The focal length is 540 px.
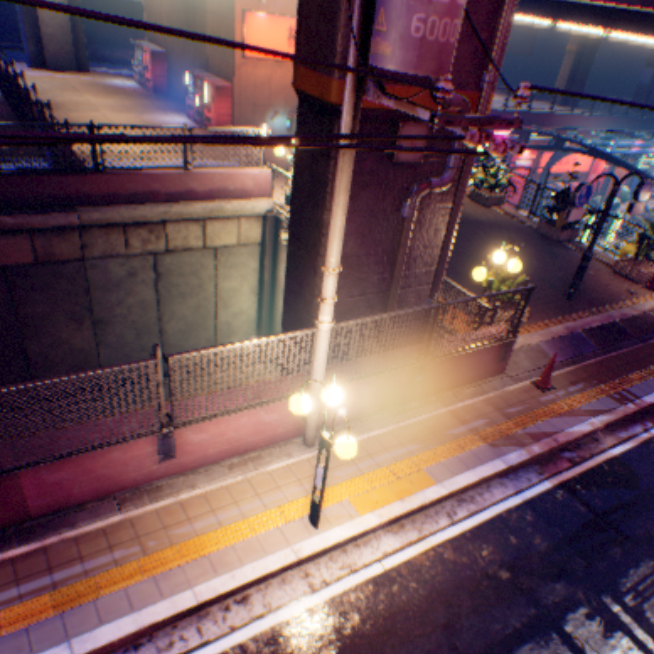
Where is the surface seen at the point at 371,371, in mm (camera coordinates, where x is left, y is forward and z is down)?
(-755, 8854, 787)

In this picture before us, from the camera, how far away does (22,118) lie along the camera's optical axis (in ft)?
73.8

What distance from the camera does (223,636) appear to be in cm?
608

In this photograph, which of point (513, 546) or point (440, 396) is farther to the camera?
point (440, 396)

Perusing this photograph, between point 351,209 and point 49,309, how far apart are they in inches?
453

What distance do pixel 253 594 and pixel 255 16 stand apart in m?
23.4

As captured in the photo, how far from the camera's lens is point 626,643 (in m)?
6.46

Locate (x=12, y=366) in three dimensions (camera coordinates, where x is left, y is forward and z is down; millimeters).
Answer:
(9503, 16915, 1338)

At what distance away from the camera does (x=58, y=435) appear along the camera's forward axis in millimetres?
7053

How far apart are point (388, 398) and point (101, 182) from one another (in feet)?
36.1

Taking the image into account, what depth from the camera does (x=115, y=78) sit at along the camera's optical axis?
34372mm

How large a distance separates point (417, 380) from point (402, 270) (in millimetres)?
2023

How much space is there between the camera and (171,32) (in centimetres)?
349

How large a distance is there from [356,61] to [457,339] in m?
5.16

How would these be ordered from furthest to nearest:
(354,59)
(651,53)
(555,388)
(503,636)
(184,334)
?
(651,53)
(184,334)
(555,388)
(503,636)
(354,59)

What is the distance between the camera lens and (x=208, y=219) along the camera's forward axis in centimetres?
1797

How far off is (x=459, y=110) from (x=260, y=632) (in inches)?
324

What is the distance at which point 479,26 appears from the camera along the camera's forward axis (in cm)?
879

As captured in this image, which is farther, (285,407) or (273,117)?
(273,117)

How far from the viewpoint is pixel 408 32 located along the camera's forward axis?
507 cm

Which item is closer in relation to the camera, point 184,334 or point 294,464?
point 294,464

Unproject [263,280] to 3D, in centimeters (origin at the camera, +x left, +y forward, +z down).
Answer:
(221, 1986, -151)

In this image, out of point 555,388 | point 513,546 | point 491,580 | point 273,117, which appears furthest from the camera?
point 273,117
